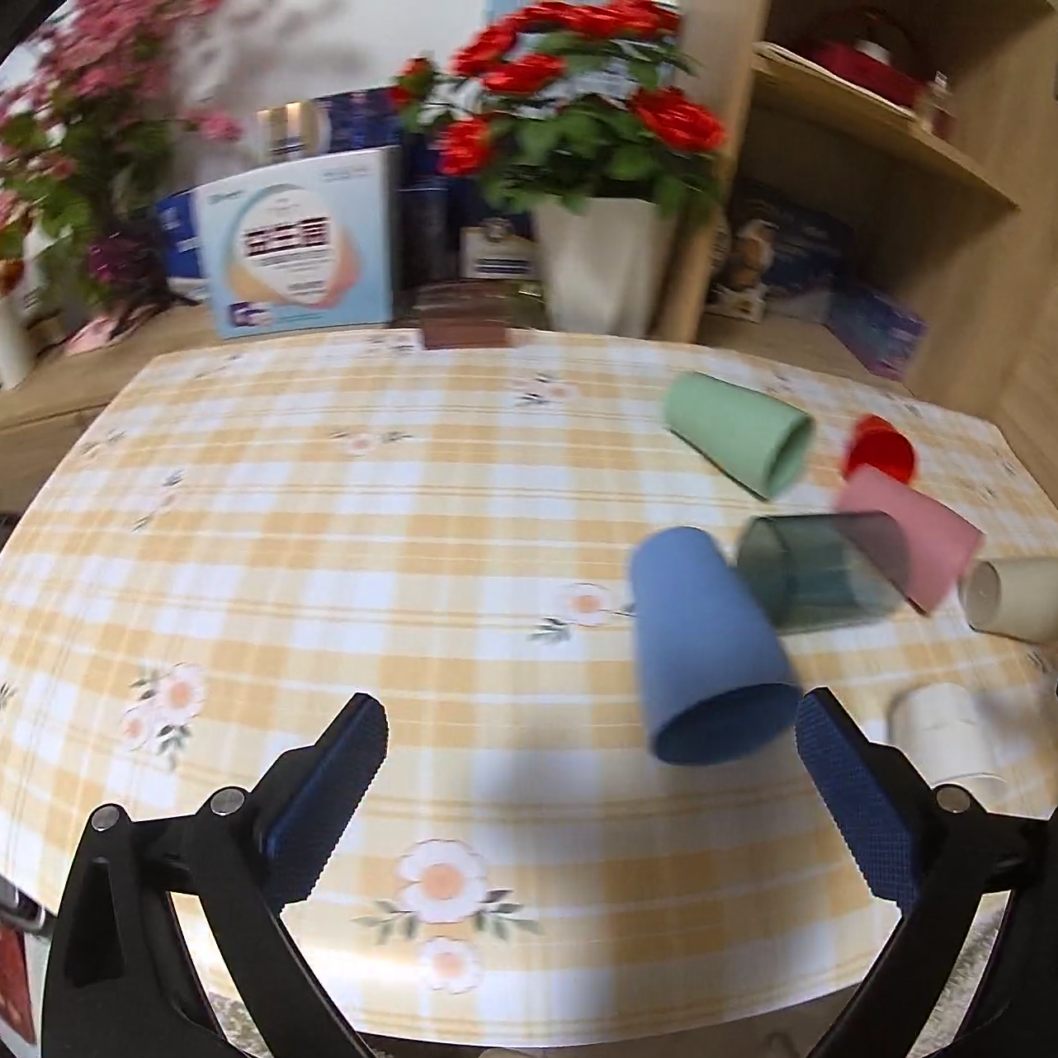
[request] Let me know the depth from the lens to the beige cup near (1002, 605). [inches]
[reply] Roughly 10.6 inches
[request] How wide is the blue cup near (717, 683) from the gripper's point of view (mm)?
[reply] Roughly 61 millimetres
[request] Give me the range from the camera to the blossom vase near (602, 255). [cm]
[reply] Roughly 46.6 centimetres
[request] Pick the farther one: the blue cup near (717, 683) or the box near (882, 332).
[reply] The box
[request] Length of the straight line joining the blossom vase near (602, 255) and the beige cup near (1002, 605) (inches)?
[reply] Roughly 19.1 inches
